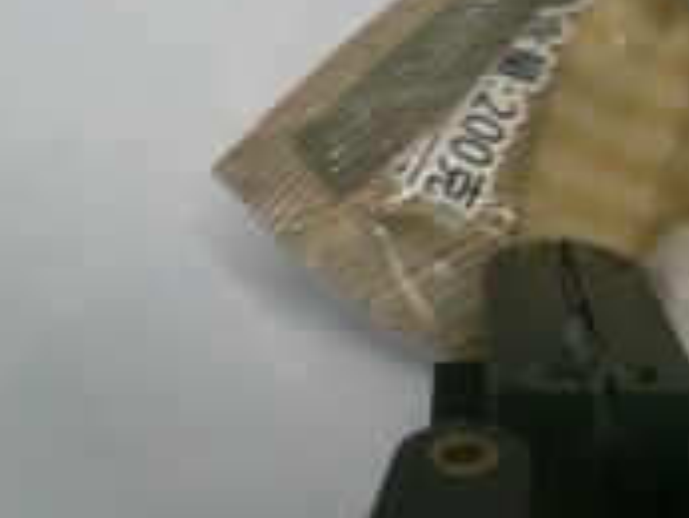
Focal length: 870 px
Tell me the distance from the viewpoint to pixel <511, 73>.
A: 0.101 meters
B: 0.059 meters
C: 0.034 meters
A
What is the direct line distance between pixel <623, 440> and pixel <21, 165>?
A: 0.205 meters
B: 0.102 meters
C: 0.050 meters
D: 0.025 meters
B
distance from camera to pixel <527, 225>?
A: 0.197 meters
B: 0.098 meters
C: 0.395 meters
B
how much deeper in the frame is pixel <21, 165> than pixel <623, 440>
A: 0.103 meters
B: 0.160 meters
C: 0.066 meters
C
Pixel <344, 432>: less than 0.17 meters from camera?
A: Yes
B: No
A
Calculate the distance from pixel <380, 157> to pixel <511, 73>.
A: 0.018 meters
B: 0.076 meters
C: 0.037 meters
A
Pixel <667, 392> closer than 0.03 meters to the lens?
A: Yes
B: No
B
Let me know the depth of pixel <380, 157>.
A: 0.101 meters
B: 0.065 meters
A
